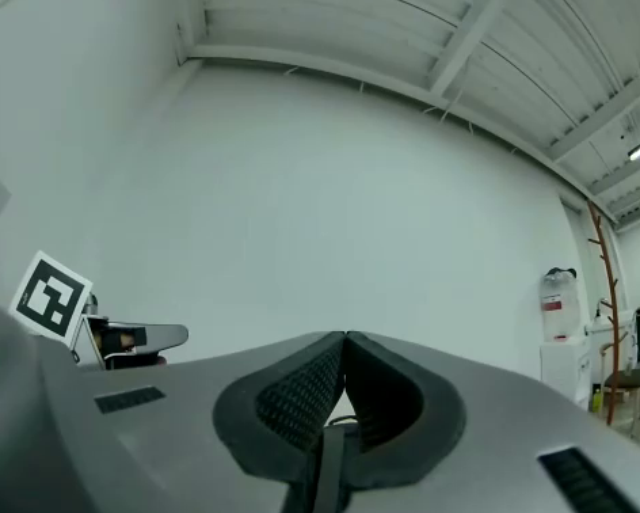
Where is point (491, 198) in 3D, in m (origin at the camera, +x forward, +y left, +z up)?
(1.227, -1.324, 0.423)

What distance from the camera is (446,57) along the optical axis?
93.0 cm

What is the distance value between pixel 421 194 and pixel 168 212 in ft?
4.575

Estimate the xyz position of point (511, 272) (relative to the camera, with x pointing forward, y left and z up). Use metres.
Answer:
(1.058, -1.295, -0.143)

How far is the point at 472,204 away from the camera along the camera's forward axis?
1173 mm

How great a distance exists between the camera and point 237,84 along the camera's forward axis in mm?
1205

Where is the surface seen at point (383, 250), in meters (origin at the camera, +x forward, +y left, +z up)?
(0.990, -0.313, 0.028)

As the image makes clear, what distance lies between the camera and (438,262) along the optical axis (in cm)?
100.8

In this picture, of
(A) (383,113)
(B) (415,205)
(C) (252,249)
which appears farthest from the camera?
(A) (383,113)

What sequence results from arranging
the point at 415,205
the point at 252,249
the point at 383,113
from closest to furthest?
1. the point at 252,249
2. the point at 415,205
3. the point at 383,113

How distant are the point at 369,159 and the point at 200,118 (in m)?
1.129

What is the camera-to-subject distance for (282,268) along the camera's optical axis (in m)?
0.906

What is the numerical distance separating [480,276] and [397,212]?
64.8cm

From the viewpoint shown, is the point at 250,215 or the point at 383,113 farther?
the point at 383,113

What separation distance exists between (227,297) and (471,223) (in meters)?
1.457

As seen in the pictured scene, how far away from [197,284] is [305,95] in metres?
1.432

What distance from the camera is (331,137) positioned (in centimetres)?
116.4

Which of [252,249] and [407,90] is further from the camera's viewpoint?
[407,90]

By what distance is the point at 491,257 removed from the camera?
42.03 inches

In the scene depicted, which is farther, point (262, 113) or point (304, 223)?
point (262, 113)

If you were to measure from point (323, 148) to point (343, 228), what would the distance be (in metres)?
0.536

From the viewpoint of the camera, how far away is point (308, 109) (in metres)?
1.216

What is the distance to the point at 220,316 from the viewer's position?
812mm
